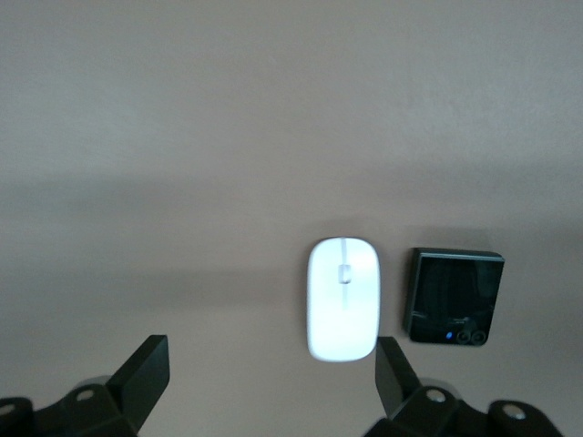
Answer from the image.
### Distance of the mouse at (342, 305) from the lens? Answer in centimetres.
29.1

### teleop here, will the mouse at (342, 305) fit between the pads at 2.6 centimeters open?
No

